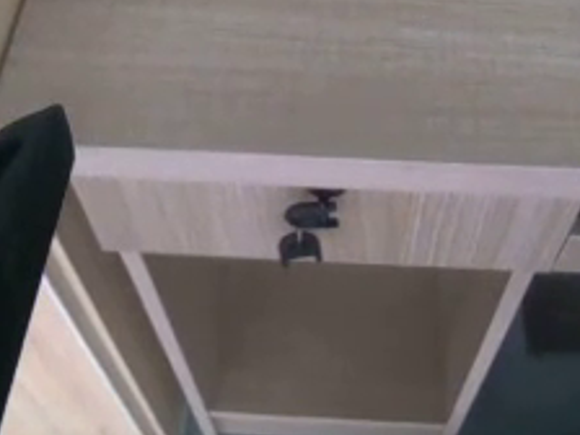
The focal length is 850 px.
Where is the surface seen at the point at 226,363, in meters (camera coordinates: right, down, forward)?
(-0.071, 0.164, 0.977)

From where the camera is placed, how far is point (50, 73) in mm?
442

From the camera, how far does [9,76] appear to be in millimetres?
442

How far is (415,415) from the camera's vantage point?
0.95 metres

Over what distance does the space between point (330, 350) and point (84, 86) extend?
0.61 m

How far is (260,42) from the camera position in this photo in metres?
0.45

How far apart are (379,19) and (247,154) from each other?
0.11 metres

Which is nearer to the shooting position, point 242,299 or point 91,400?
point 91,400

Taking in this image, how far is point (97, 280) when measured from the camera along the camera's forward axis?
0.64m

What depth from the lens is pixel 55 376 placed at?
0.74 m

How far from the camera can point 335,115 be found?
42.8 cm

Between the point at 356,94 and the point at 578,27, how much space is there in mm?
133

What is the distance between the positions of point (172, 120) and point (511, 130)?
17.0 centimetres

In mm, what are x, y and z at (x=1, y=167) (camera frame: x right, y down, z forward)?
(-38, -7, 113)

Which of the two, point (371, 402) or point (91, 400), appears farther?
point (371, 402)

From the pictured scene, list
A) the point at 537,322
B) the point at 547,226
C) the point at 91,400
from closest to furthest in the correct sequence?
1. the point at 547,226
2. the point at 91,400
3. the point at 537,322

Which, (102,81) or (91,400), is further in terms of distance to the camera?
(91,400)

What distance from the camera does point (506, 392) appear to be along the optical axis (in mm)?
1084

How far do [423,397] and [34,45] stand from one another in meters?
0.65

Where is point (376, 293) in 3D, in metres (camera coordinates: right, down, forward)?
(0.103, 0.090, 1.019)

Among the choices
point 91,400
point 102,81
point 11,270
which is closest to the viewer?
point 11,270

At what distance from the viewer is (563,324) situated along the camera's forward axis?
1.11 m

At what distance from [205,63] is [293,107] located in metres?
0.05
